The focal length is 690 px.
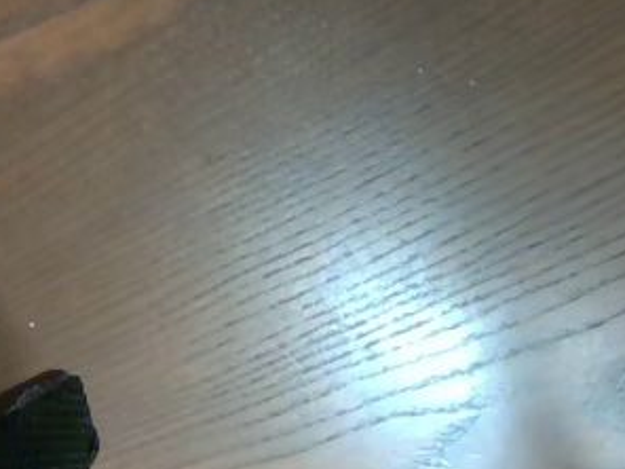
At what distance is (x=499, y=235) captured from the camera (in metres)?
0.234

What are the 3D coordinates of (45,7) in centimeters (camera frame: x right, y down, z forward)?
(-8.4, -7.2, 22.5)

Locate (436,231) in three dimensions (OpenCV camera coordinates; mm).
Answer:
(44, -1, 237)

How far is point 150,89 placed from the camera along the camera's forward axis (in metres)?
0.231

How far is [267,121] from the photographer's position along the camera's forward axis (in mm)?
230

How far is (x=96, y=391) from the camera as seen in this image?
0.287 m

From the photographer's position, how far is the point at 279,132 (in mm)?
231

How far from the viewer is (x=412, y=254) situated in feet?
0.796

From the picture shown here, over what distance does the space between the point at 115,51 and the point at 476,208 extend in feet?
0.425

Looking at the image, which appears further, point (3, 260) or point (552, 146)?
point (3, 260)

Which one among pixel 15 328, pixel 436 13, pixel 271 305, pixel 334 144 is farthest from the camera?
pixel 15 328

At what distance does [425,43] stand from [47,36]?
0.121 meters

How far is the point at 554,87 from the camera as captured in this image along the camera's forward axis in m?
0.210

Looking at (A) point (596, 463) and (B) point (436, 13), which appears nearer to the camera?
(B) point (436, 13)

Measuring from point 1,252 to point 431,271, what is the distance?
6.14 inches

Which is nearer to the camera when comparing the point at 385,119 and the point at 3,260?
the point at 385,119

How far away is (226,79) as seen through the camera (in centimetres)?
22.6

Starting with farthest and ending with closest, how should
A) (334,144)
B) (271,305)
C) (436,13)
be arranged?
(271,305)
(334,144)
(436,13)

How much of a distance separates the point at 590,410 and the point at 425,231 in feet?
0.330

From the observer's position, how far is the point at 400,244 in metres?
0.241

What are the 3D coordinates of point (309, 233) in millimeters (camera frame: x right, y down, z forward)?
(0, -1, 245)

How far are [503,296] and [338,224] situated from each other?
6.5 centimetres

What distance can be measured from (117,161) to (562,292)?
163 millimetres
